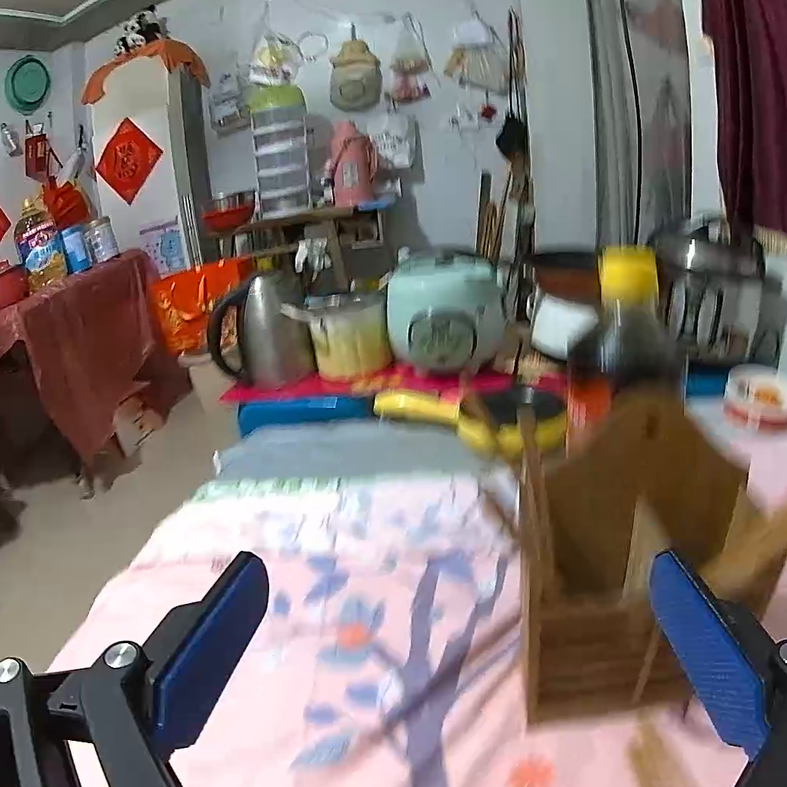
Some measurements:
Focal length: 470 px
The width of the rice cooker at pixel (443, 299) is 20.6 cm.
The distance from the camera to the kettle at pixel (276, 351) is 85.8 cm.
